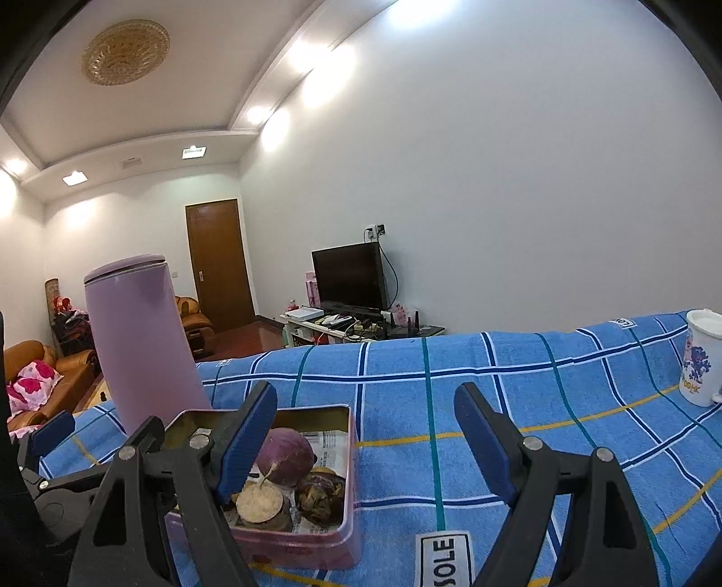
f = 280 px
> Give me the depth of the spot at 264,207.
approx. 327.9 centimetres
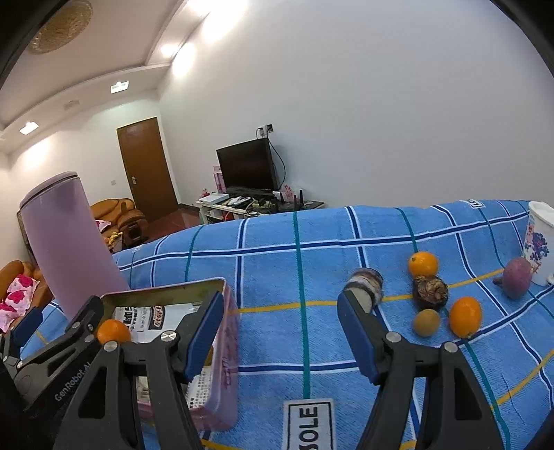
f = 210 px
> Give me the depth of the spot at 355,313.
approx. 8.9 centimetres
